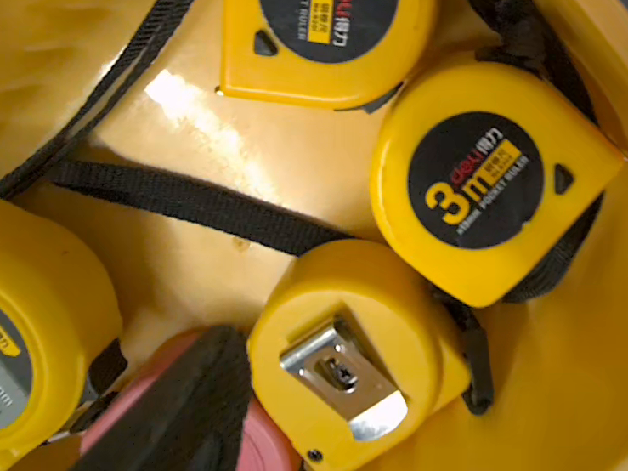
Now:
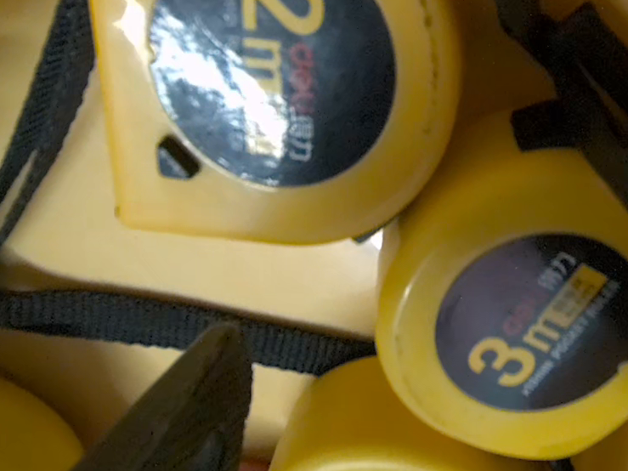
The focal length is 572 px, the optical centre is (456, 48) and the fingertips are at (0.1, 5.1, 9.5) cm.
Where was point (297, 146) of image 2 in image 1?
[338, 37]
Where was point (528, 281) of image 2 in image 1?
[471, 145]
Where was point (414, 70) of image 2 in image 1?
out of view
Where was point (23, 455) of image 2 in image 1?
[85, 274]
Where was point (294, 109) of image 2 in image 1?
[338, 13]
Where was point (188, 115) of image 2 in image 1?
[274, 16]
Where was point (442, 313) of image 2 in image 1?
[413, 158]
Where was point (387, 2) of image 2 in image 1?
out of view
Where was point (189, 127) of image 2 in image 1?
[274, 24]
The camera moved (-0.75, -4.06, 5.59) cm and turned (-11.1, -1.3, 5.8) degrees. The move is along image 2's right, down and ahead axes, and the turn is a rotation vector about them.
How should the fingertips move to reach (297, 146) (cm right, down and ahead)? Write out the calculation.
Same point in image 1: (338, 37)
Lens distortion: small
Corrected for the turn = (338, 37) rotated by (11.1, 1.3, -5.8) degrees = (343, -64)
Shift in y = -64 - 146 = -210 px
Pixels from centre = -64 - 48 = -112 px
Depth = (focal length * move down - pixels from centre * move ahead) / shift = (572 * (-4.06) - (-112) * 5.59) / (-210) = (-2322.32 - (-626.08)) / (-210) = -1696.24 / (-210) = 8.1 cm
Right of the camera = (x - centre x) * depth / focal length = (297 - 456) * 8.1 / 572 = -2.3 cm
Down from the camera = (y - centre y) * depth / focal length = (146 - 48) * 8.1 / 572 = 1.4 cm
Offset = (right, down, depth) - fingertips = (-2.3, 1.4, 8.1) - (0.1, 5.1, 9.5) = (-2.4, -3.7, -1.4) cm
Would the fingertips close on that exact spot? no
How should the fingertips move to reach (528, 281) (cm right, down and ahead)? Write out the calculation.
Same point in image 1: (471, 145)
Lens distortion: small
Corrected for the turn = (471, 145) rotated by (11.1, 1.3, -5.8) degrees = (488, 31)
Shift in y = 31 - 281 = -250 px
Pixels from centre = 31 - 48 = -17 px
Depth = (focal length * move down - pixels from centre * move ahead) / shift = (572 * (-4.06) - (-17) * 5.59) / (-250) = (-2322.32 - (-95.03)) / (-250) = -2227.29 / (-250) = 8.9 cm
Right of the camera: about 1.1 cm
Down from the camera: about 3.4 cm
Offset = (right, down, depth) - fingertips = (1.1, 3.4, 8.9) - (0.1, 5.1, 9.5) = (1.0, -1.7, -0.6) cm
Would the fingertips close on that exact spot? maybe
